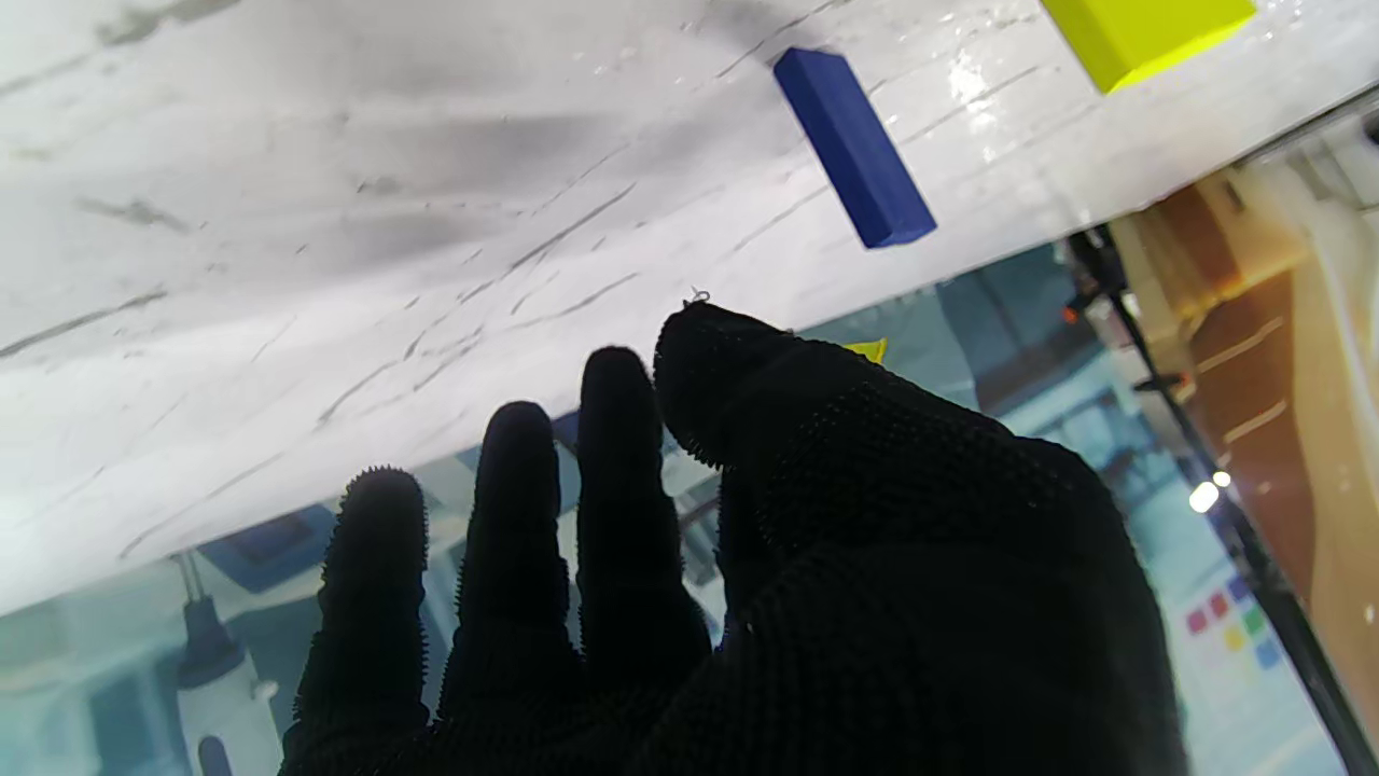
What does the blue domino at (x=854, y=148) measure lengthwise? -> 0.044 m
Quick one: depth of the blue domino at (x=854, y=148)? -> 0.112 m
